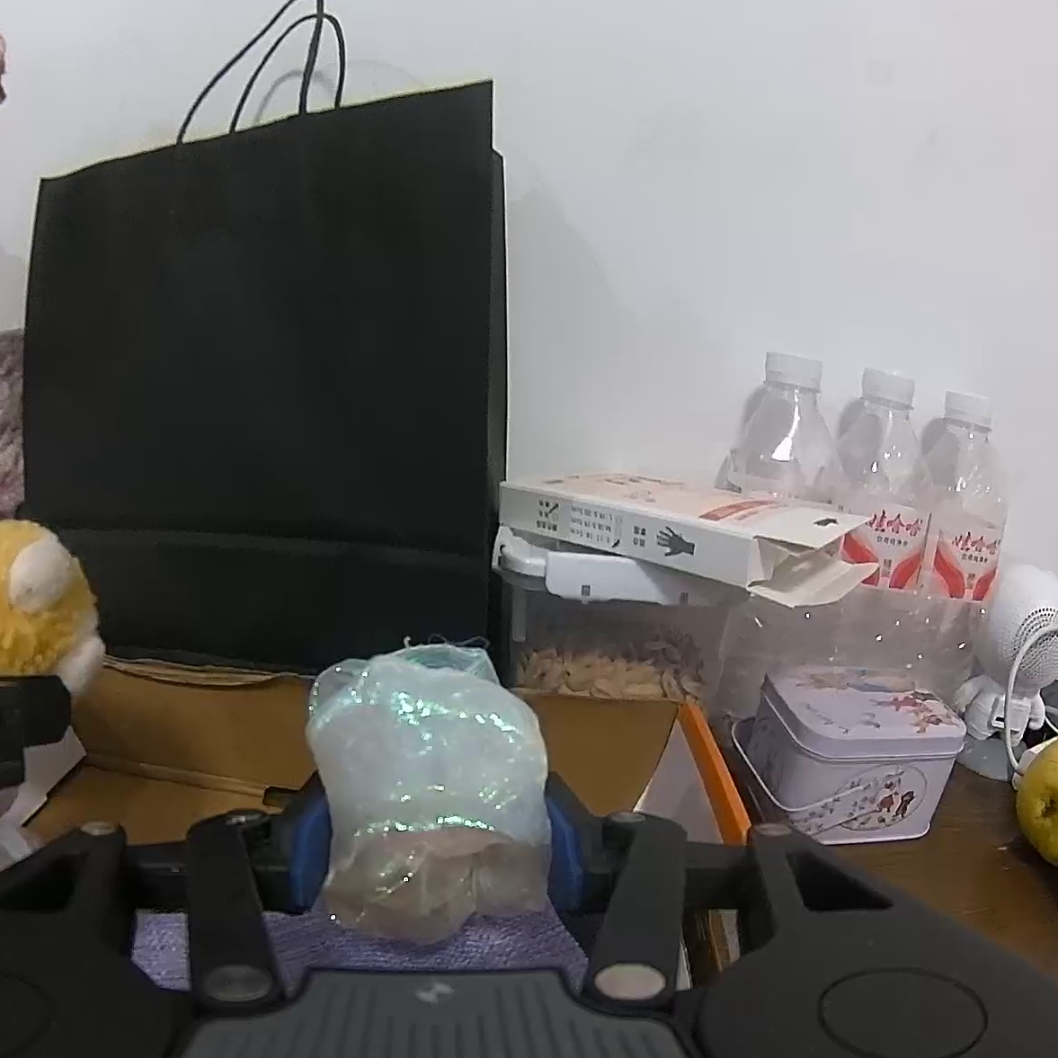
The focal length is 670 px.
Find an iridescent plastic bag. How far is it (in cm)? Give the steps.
Location: (427, 757)
Edges: (329, 804), (543, 782)
Span in pixels = √((543 - 329)² + (804 - 782)²) = 215 px
Physical span ≈ 4.0 cm
Depth = focal length · physical span / span in pixels = 670 · 4.0 / 215 = 12.5 cm
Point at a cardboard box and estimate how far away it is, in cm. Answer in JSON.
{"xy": [757, 546], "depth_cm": 22.3}
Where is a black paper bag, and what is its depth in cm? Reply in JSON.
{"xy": [267, 318], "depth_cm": 25.4}
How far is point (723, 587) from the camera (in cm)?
25.4
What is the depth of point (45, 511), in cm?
30.8
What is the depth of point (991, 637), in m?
0.300
